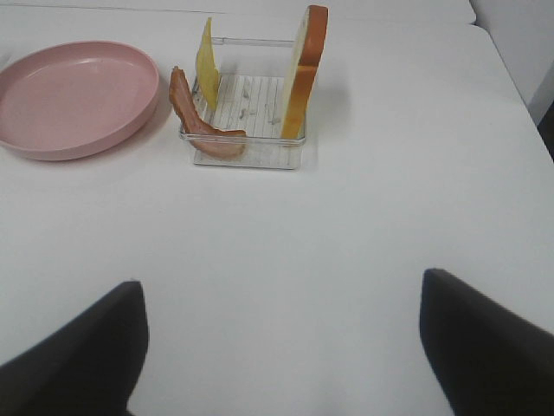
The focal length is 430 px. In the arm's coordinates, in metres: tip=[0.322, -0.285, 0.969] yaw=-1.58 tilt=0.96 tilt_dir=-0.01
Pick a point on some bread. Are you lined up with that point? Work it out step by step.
Bread: pixel (310, 36)
Going straight down, the gripper lands: below the image
Gap right in the image ≈ 0.037 m
Gap up in the image ≈ 0.320 m
Image right, in the arm's axes = (cos(yaw), sin(yaw)) = (cos(-1.58), sin(-1.58)) = (-0.009, -1.000)
Image up, in the arm's axes = (-sin(yaw), cos(yaw)) = (1.000, -0.009)
Move = gap right × image right + gap up × image up = 0.037 × (-0.009, -1.000) + 0.320 × (1.000, -0.009) = (0.320, -0.040) m
Goal = tip + move = (0.322, -0.285) + (0.320, -0.040) = (0.642, -0.325) m
Length of the move = √(0.320² + (-0.040)²) = 0.322 m
Lined up (within 0.02 m)? 0.322 ≥ 0.02, so no
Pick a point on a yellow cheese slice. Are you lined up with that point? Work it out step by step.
Yellow cheese slice: pixel (206, 71)
Going straight down, the gripper lands: below the image
Gap right in the image ≈ -0.077 m
Gap up in the image ≈ 0.374 m
Image right, in the arm's axes = (cos(yaw), sin(yaw)) = (cos(-1.58), sin(-1.58)) = (-0.009, -1.000)
Image up, in the arm's axes = (-sin(yaw), cos(yaw)) = (1.000, -0.009)
Move = gap right × image right + gap up × image up = -0.077 × (-0.009, -1.000) + 0.374 × (1.000, -0.009) = (0.375, 0.074) m
Goal = tip + move = (0.322, -0.285) + (0.375, 0.074) = (0.697, -0.211) m
Length of the move = √(0.375² + 0.074²) = 0.382 m
Lined up (within 0.02 m)? 0.382 ≥ 0.02, so no
